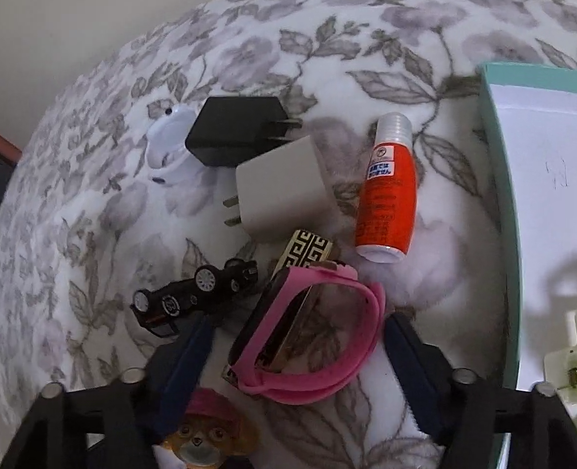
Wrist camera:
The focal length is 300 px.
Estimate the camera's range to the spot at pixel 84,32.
40.9 centimeters
